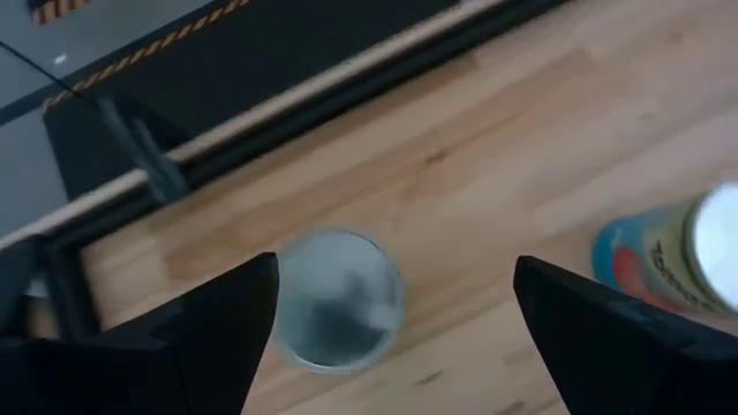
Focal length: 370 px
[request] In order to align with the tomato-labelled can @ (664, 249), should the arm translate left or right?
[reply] right
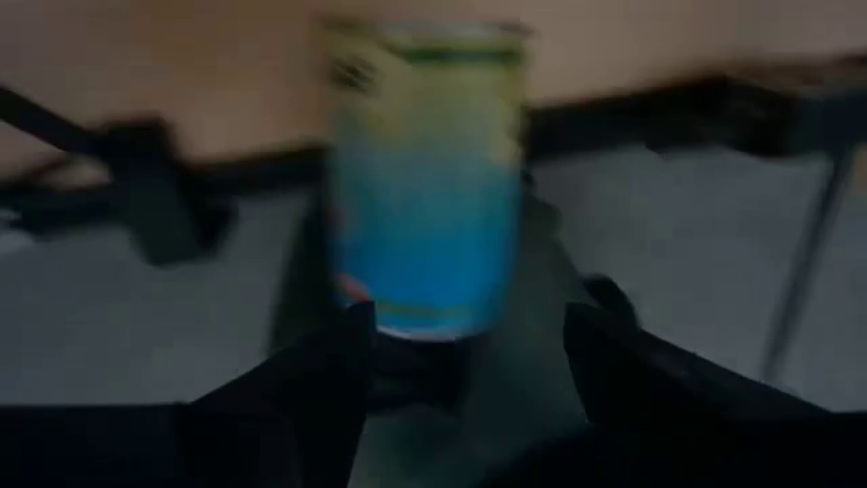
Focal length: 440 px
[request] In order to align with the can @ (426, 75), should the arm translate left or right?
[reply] left
